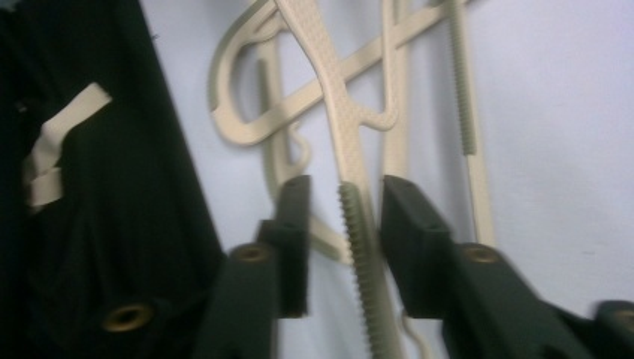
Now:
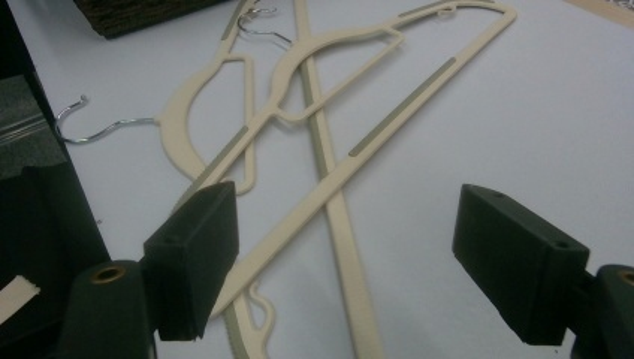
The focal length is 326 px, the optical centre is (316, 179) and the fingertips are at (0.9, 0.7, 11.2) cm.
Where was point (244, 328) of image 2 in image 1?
[280, 162]
